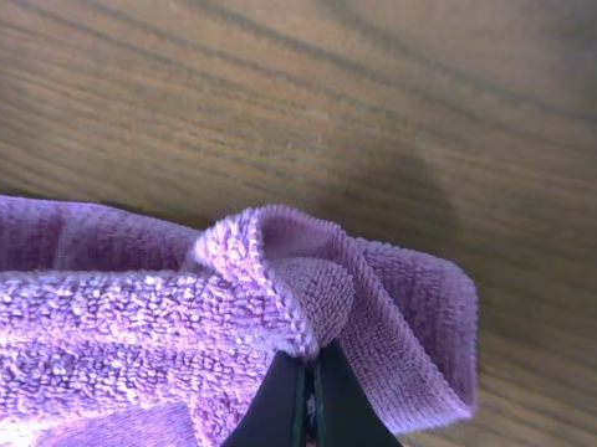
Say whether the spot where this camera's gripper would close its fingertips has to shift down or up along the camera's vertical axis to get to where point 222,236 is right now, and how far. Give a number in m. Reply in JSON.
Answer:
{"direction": "up", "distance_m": 0.031}

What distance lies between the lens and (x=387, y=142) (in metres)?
0.156

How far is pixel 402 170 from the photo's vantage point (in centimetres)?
15.3

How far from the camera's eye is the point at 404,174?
15.2 centimetres

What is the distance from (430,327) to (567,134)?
88mm

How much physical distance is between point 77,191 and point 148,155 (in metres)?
0.036

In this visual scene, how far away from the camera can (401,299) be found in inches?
5.07

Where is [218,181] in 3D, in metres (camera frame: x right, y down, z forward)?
(-0.033, -0.017, 0.166)

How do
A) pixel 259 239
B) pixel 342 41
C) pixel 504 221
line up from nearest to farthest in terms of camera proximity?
1. pixel 259 239
2. pixel 504 221
3. pixel 342 41

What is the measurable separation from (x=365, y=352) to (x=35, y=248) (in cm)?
13.9

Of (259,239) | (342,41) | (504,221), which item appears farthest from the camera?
(342,41)

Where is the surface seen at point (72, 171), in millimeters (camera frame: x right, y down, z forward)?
(-100, -23, 179)

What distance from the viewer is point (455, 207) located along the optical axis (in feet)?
0.483

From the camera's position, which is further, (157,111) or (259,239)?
(157,111)

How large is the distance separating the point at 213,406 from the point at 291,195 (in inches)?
3.16

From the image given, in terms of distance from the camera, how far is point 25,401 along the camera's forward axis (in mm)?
117

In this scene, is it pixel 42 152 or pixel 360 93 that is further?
pixel 42 152

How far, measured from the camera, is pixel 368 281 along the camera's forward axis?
0.113 m

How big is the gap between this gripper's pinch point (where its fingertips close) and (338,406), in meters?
0.032

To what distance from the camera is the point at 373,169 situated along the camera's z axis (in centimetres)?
15.5

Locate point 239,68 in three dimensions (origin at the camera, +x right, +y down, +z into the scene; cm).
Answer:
(-2.5, -6.6, 17.2)

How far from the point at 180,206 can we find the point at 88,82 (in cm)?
7.8

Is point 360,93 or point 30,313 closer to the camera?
point 30,313

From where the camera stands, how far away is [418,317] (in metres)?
0.126

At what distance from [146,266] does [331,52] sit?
0.371ft

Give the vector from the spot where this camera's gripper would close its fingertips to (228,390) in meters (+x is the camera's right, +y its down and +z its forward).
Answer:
(-0.020, 0.012, 0.017)

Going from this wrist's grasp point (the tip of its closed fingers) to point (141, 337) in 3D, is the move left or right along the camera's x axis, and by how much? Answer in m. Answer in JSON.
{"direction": "left", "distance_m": 0.045}
